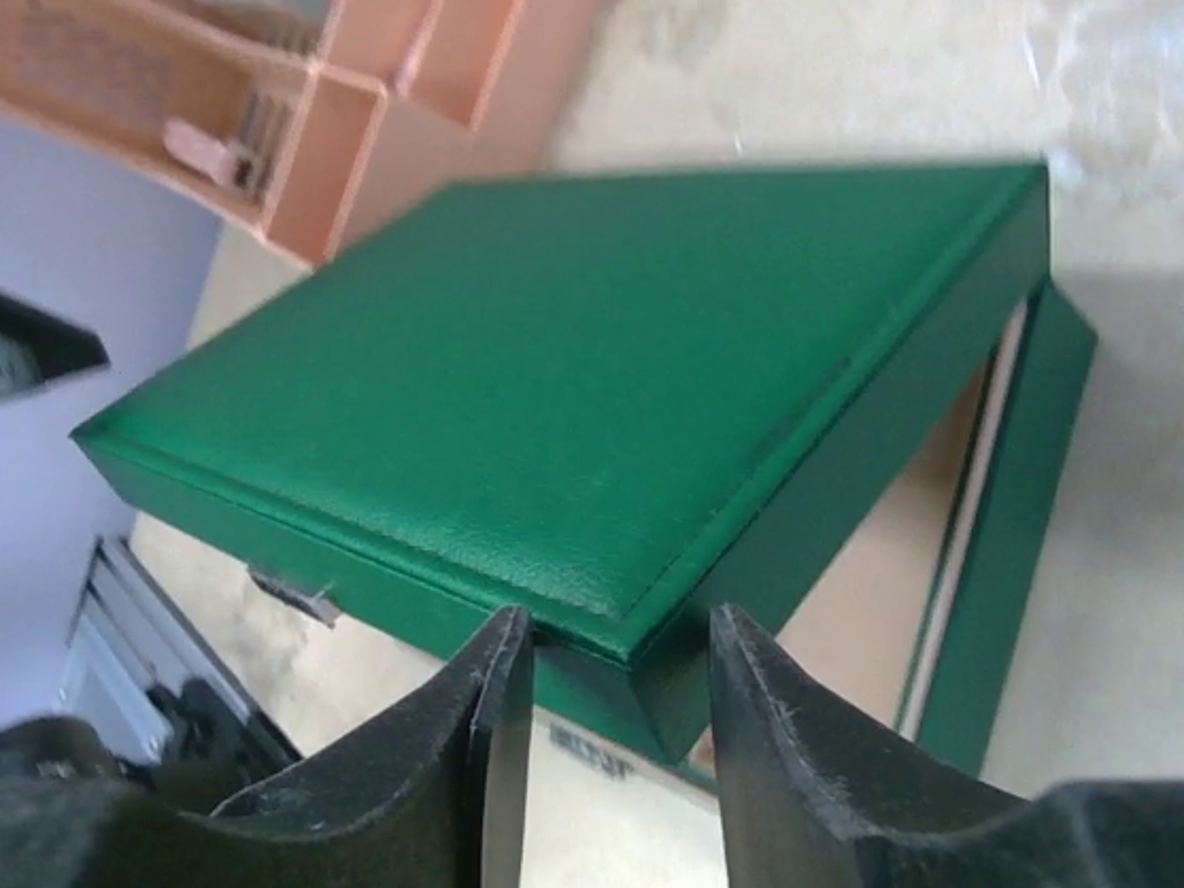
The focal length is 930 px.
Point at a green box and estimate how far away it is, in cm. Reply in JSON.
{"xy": [579, 408], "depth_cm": 19.0}
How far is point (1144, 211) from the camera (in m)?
0.276
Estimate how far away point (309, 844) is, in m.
0.045
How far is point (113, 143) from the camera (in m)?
0.579
